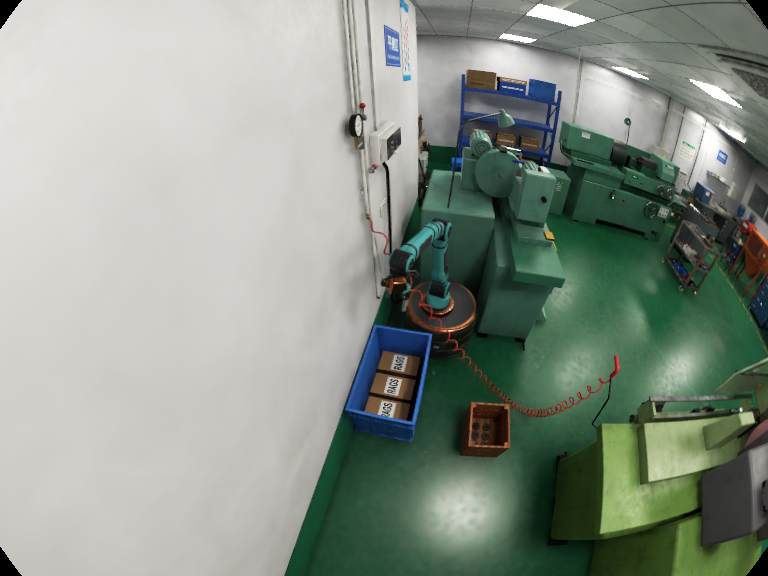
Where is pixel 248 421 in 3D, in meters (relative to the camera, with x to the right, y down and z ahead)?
(-0.406, 0.400, 0.703)

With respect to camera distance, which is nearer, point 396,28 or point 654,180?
point 396,28

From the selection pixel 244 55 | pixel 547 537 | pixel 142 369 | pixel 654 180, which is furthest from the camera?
pixel 654 180

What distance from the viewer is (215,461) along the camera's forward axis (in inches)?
21.51

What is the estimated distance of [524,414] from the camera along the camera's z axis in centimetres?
176.7

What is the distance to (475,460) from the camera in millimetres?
1660

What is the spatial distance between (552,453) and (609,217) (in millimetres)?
4133

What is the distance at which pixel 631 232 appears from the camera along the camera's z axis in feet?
12.039

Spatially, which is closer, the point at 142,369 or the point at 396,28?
the point at 142,369

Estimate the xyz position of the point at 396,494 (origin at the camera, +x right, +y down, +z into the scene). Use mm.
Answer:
(85, 1400, 1532)

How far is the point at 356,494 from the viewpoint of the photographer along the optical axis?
1539 mm

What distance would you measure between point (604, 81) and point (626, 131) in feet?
4.055

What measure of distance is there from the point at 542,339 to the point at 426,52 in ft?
18.164

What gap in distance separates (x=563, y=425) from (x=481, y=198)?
2.096m

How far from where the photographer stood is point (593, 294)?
271.8cm

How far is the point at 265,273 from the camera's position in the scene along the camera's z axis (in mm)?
742

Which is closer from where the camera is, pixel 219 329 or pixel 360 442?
pixel 219 329

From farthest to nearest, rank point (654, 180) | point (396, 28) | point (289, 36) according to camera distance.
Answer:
1. point (654, 180)
2. point (396, 28)
3. point (289, 36)

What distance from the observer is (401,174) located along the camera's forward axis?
94.48 inches

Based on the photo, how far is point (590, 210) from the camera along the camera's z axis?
3676mm

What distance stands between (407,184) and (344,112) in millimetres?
1806

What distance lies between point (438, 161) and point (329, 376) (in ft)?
18.918

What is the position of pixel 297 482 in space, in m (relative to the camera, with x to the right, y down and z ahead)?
(-0.404, 0.909, 1.040)
